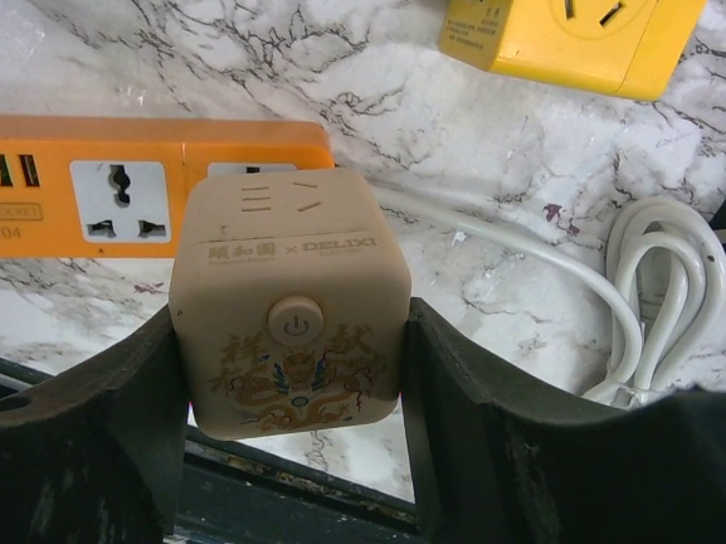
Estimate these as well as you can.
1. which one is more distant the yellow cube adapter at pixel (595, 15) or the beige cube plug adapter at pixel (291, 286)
The yellow cube adapter
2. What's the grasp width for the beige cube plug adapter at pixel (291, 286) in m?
0.055 metres
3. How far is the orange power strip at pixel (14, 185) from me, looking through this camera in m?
0.181 metres
